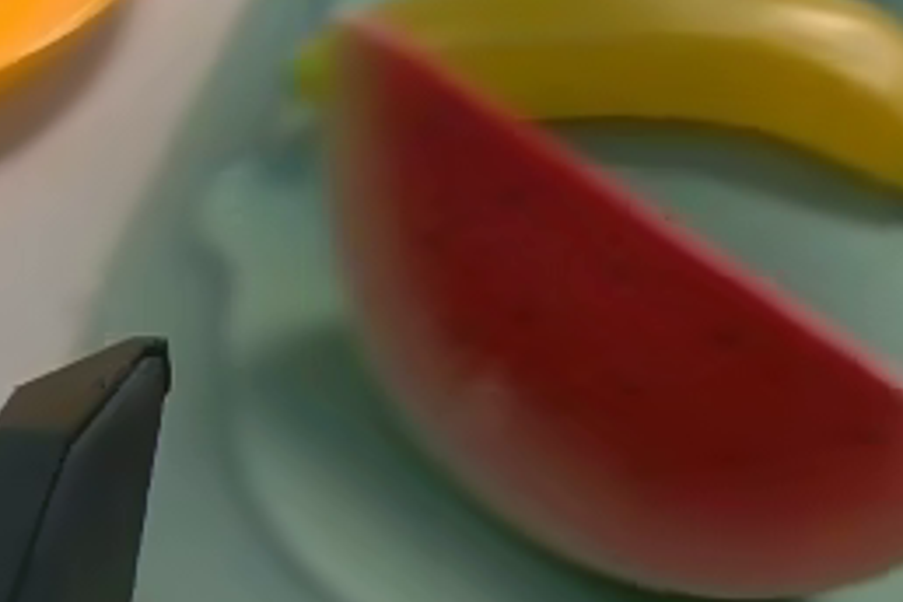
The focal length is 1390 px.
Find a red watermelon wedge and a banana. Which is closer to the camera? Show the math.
Red watermelon wedge: at (617, 386), depth ≈ 22.2 cm
Banana: at (747, 50), depth ≈ 32.1 cm
Comparison: 22.2 < 32.1
Closer to the camera: red watermelon wedge
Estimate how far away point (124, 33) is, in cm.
35.1
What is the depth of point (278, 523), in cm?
25.6
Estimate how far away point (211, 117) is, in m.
0.33
